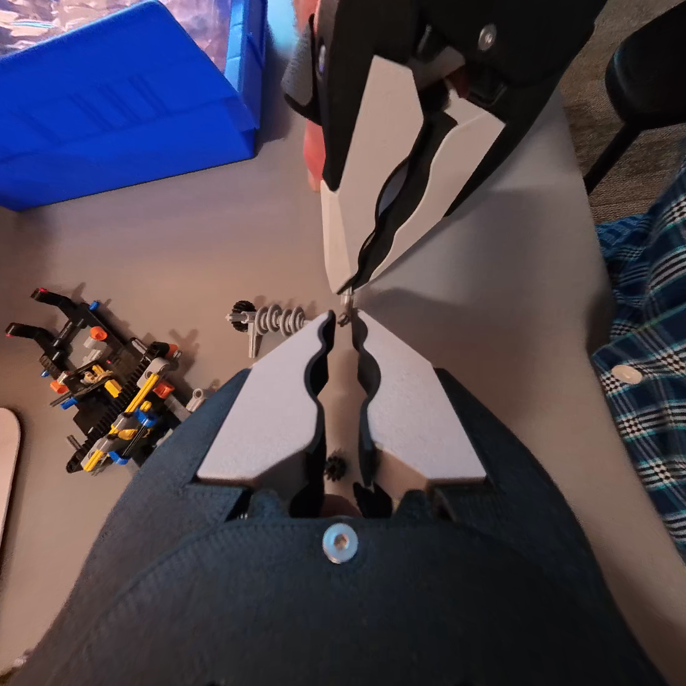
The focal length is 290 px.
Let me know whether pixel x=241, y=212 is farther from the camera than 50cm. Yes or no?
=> no
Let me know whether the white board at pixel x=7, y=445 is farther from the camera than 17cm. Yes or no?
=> yes
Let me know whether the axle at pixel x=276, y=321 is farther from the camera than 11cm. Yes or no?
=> yes
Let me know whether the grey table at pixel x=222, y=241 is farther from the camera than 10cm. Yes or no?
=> yes
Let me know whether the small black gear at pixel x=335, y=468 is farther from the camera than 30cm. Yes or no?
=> no
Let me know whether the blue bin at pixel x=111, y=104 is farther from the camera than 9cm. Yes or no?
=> yes
